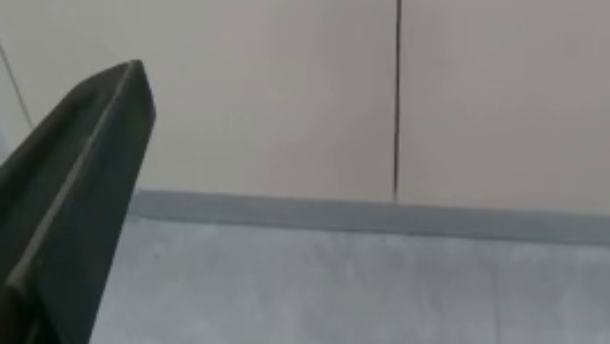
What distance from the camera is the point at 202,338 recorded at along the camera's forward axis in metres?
0.936

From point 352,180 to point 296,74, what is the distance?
0.542 feet

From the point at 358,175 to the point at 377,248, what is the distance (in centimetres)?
15.9

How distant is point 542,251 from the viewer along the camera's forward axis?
0.970 m

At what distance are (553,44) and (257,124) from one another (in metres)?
0.330

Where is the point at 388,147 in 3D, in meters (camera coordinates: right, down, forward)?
(0.097, -0.027, 0.836)

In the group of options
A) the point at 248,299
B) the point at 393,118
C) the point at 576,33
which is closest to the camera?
the point at 576,33

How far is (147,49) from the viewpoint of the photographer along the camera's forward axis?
2.549 feet

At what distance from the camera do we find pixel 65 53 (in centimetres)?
79.8

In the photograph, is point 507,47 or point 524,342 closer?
point 507,47

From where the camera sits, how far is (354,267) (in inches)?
38.66

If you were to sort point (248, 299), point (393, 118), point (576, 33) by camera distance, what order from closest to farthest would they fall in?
point (576, 33), point (393, 118), point (248, 299)

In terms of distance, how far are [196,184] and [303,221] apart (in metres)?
0.172

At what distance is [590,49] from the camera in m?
0.697

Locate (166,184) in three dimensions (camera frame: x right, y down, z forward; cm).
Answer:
(-16.3, 1.4, 92.4)

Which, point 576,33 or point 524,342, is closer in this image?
point 576,33

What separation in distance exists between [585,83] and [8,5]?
0.584 metres

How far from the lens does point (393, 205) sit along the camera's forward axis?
0.967 m

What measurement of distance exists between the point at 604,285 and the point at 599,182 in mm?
174

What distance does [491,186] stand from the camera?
855mm

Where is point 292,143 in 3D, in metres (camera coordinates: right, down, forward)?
(-0.011, -0.033, 0.850)

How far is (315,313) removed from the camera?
945 mm
